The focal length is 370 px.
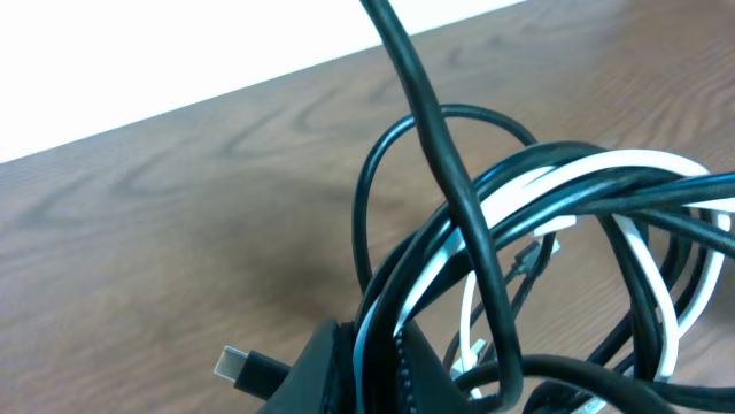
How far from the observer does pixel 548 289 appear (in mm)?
353

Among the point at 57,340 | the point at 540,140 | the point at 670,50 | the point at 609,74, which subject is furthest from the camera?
the point at 670,50

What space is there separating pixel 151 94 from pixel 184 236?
0.19 metres

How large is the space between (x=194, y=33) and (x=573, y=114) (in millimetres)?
476

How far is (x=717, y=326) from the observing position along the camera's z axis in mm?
340

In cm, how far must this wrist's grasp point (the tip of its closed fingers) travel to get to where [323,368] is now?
3.2

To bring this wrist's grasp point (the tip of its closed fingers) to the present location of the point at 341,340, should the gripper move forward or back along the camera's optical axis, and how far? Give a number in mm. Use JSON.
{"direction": "back", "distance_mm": 19}

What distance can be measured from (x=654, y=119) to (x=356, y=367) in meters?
0.58

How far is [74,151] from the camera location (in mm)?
419

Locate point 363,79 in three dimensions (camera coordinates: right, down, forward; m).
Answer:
(-0.009, -0.173, 0.507)

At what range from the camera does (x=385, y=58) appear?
0.54 m

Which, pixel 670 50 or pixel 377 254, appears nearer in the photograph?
pixel 377 254

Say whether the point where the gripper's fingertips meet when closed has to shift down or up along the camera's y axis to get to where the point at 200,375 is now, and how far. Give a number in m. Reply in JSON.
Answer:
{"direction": "down", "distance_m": 0.102}

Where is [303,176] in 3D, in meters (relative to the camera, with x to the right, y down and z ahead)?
(-0.074, -0.034, 0.414)

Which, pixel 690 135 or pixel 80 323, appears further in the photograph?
pixel 690 135

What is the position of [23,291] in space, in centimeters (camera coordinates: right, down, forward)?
(-31.1, 7.5, 33.1)

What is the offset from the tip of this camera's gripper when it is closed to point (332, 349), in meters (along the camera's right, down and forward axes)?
(-0.006, -0.007, -0.024)

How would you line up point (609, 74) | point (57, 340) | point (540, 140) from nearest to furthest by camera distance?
point (57, 340), point (540, 140), point (609, 74)

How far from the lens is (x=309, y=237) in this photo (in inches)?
14.68

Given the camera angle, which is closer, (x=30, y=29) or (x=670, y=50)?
(x=30, y=29)

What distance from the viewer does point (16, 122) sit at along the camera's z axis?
392 mm

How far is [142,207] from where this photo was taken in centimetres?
38.3

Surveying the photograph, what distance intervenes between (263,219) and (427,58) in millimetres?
337

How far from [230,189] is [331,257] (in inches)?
5.39

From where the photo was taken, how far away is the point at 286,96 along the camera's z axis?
0.48m

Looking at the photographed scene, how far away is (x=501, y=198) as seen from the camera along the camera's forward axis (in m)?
0.09

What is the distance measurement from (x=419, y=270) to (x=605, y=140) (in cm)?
48.4
